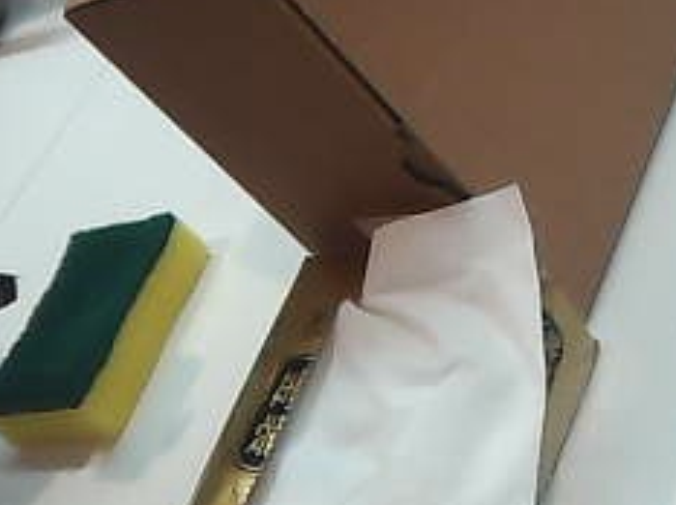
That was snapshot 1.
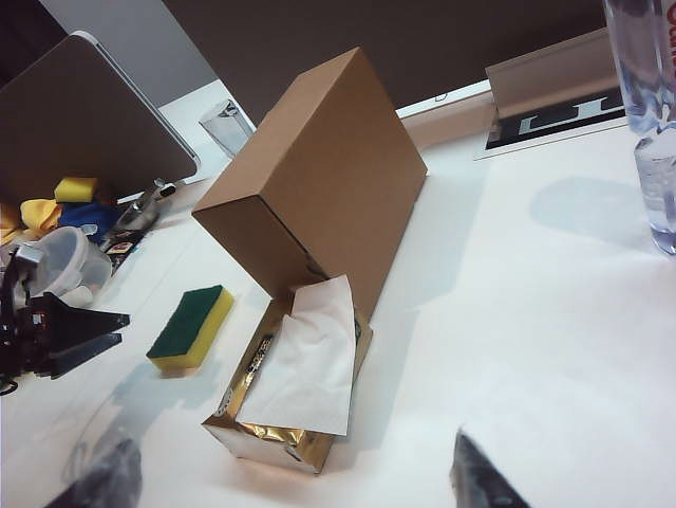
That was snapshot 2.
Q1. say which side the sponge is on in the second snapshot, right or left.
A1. left

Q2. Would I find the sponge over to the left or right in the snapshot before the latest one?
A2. left

